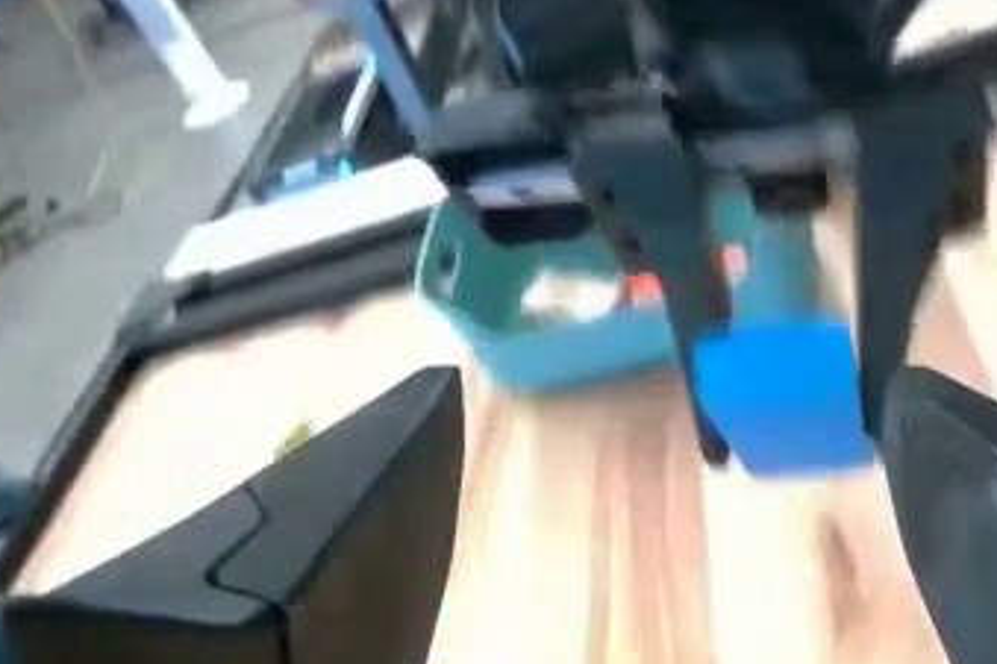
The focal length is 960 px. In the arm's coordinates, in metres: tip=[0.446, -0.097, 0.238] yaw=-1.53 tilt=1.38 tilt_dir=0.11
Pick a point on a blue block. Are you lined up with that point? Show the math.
Blue block: pixel (777, 368)
Going straight down, the gripper lands: below the image
Error right in the image ≈ 0.009 m
Error up in the image ≈ 0.063 m
Image right, in the arm's axes = (cos(yaw), sin(yaw)) = (cos(-1.53), sin(-1.53)) = (0.041, -0.999)
Image up, in the arm's axes = (-sin(yaw), cos(yaw)) = (0.999, 0.041)
Move = error right × image right + error up × image up = 0.009 × (0.041, -0.999) + 0.063 × (0.999, 0.041) = (0.063, -0.006) m
Target = tip + move = (0.446, -0.097) + (0.063, -0.006) = (0.509, -0.103) m
Length of the move = √(0.063² + (-0.006)²) = 0.063 m
Lined up (within 0.02 m)? 0.063 ≥ 0.02, so no
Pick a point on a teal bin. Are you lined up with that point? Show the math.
Teal bin: pixel (542, 356)
Going straight down, the gripper lands: below the image
Error right in the image ≈ -0.114 m
Error up in the image ≈ 0.298 m
Image right, in the arm's axes = (cos(yaw), sin(yaw)) = (cos(-1.53), sin(-1.53)) = (0.041, -0.999)
Image up, in the arm's axes = (-sin(yaw), cos(yaw)) = (0.999, 0.041)
Move = error right × image right + error up × image up = -0.114 × (0.041, -0.999) + 0.298 × (0.999, 0.041) = (0.293, 0.126) m
Target = tip + move = (0.446, -0.097) + (0.293, 0.126) = (0.739, 0.029) m
Length of the move = √(0.293² + 0.126²) = 0.319 m
Lined up (within 0.02 m)? 0.319 ≥ 0.02, so no
